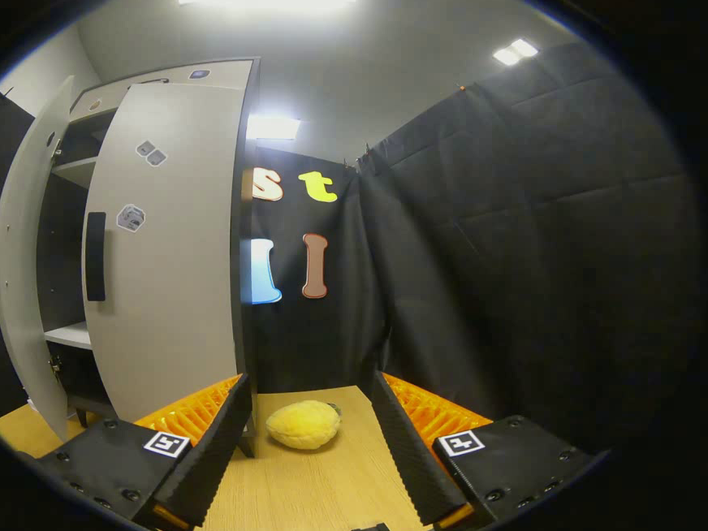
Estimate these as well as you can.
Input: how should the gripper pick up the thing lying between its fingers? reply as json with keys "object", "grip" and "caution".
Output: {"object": "fuzzy yellow oval item", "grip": "close both fingers gently around its middle", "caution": "it looks soft, so don't squeeze too hard"}
Input: Measure how far the yellow plush toy at <303, 425> and point <218, 343> are from each other. Roughly is fine.
Output: 37 centimetres
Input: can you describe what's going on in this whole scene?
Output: a gripper with black and orange fingers is reaching over a light wood surface, with a fuzzy yellow oval thing lying between the fingertips. on the left there's a pale cabinet with a door hanging open, and dark curtains cover the back and right side. a few colourful letter-like shapes are stuck up at the back.
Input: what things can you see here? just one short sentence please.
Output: there's a pale cabinet, dark curtains, colourful letter shapes, a fuzzy yellow item, a wooden surface, ceiling lights and the gripper's fingers.
